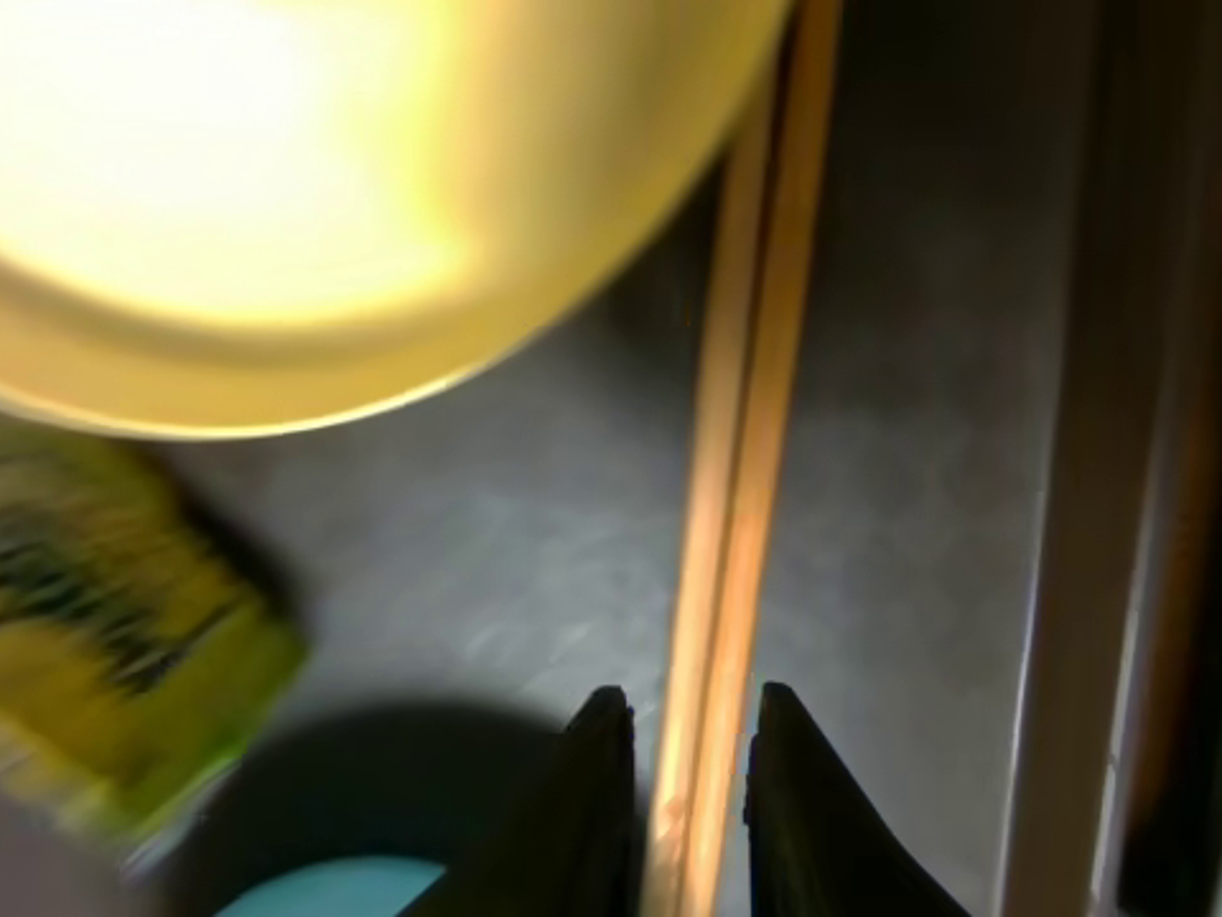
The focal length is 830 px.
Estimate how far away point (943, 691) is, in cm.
15.7
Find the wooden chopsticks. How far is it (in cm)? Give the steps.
Position in the image: (739, 434)
Edges: (694, 452), (780, 463)
Apparent span = √((780 - 694)² + (463 - 452)²) = 87 px
True span ≈ 1.5 cm
Depth = focal length × true span / apparent span = 830 × 1.5 / 87 = 14.3 cm
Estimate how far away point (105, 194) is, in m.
0.134
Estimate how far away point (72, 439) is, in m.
0.142
